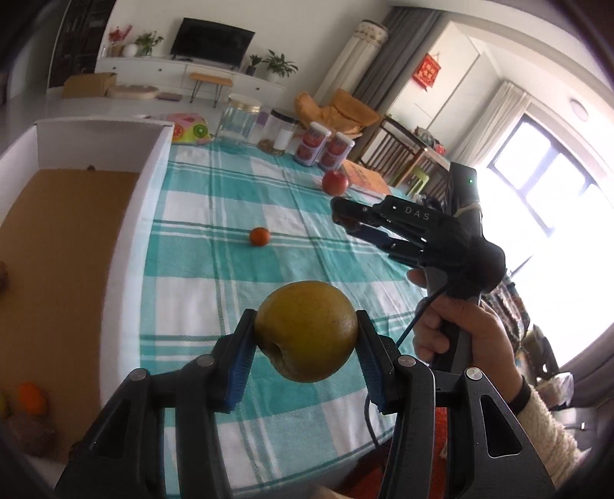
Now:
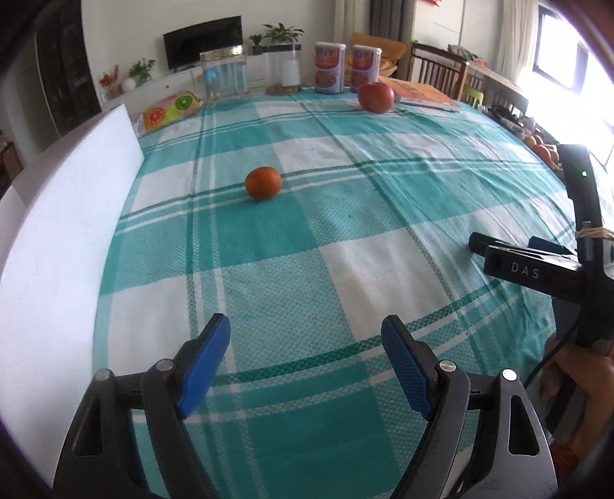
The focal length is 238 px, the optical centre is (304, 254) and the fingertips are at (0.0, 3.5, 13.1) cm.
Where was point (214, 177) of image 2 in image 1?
[225, 218]
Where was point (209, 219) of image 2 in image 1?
[224, 248]
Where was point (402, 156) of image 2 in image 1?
[337, 237]
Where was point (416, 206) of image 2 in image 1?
[336, 272]
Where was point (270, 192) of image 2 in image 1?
[262, 244]
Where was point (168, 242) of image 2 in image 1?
[199, 255]
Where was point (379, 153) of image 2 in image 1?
[324, 232]
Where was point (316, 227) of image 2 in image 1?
[284, 271]
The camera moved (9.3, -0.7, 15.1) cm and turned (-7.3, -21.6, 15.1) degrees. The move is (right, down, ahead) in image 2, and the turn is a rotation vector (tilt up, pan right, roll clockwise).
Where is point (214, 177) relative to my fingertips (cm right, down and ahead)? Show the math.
Match in image 1: (225, 218)
Lens distortion: small
Without the rotation = (225, 218) rotated by (7.3, 21.6, -15.1) degrees = (306, 199)
Parallax in x = 306 − 214 = 92 px
Pixels from centre = 306 − 304 = 2 px
Depth = (focal length × move right − pixels from centre × move ahead) ÷ parallax = (238 × 9.3 − 2 × 15.1) ÷ 92 = (2213.4 − 30.2) ÷ 92 = 2183.2 ÷ 92 = 23.7 cm
Right of the camera ≈ -9.8 cm
Down from the camera ≈ -8.3 cm
Offset = (right, down, depth) − fingertips = (-9.8, -8.3, 23.7) − (0.0, 3.5, 13.1) = (-9.8, -11.8, 10.6) cm
If I closed now, would that point be between the fingertips? no
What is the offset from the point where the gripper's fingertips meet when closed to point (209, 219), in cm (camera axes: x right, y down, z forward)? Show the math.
Match in image 1: (224, 248)
Lens distortion: small
Without the rotation = (224, 248) rotated by (7.3, 21.6, -15.1) degrees = (313, 227)
Parallax in x = 313 − 209 = 104 px
Pixels from centre = 313 − 304 = 9 px
Depth = (focal length × move right − pixels from centre × move ahead) ÷ parallax = (238 × 9.3 − 9 × 15.1) ÷ 104 = (2213.4 − 135.9) ÷ 104 = 2077.5 ÷ 104 = 20.0 cm
Right of the camera ≈ -8.5 cm
Down from the camera ≈ -3.1 cm
Offset = (right, down, depth) − fingertips = (-8.5, -3.1, 20.0) − (0.0, 3.5, 13.1) = (-8.5, -6.6, 6.9) cm
If I closed now, would that point be between the fingertips? no
